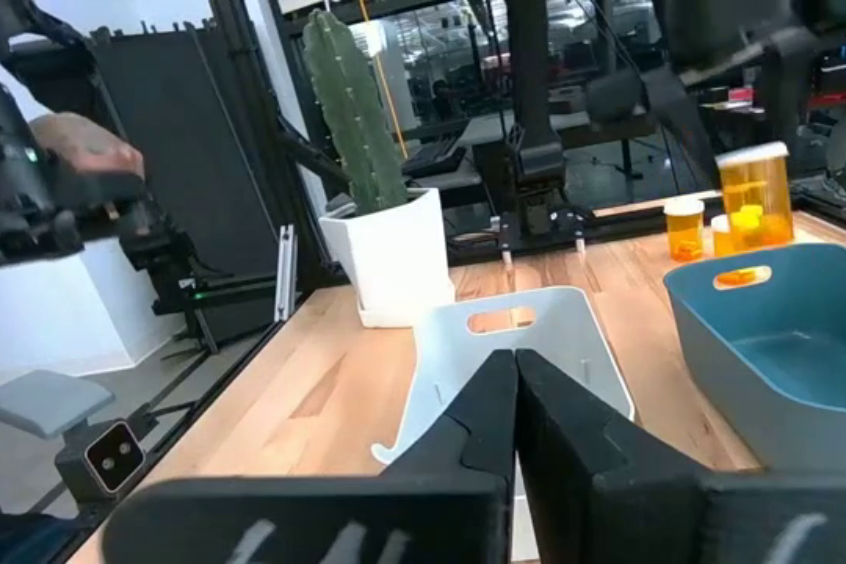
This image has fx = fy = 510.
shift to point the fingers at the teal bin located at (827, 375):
Right by 245 mm; down by 136 mm
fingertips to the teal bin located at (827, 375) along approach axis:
225 mm
